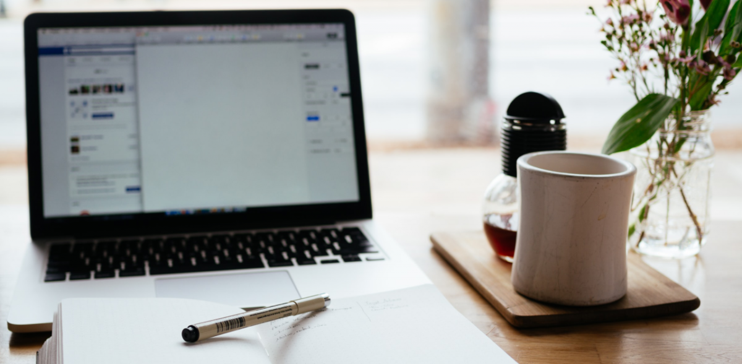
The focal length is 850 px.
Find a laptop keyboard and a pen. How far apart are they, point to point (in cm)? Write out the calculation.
Laptop keyboard: at (207, 254), depth ≈ 72.6 cm
Pen: at (253, 317), depth ≈ 57.7 cm
Offset in the image plane ≈ 6.7 cm
Depth offset = 72.6 - 57.7 = 14.9 cm
Total distance = √(offset in the image plane² + depth offset²) = √(6.7² + 14.9²) = 16.3 cm
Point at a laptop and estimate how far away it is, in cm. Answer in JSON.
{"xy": [197, 161], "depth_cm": 79.0}
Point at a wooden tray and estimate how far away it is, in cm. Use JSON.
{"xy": [544, 314], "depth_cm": 62.4}
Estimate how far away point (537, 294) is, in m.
0.642
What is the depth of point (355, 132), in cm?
81.8
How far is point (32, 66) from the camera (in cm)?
76.6
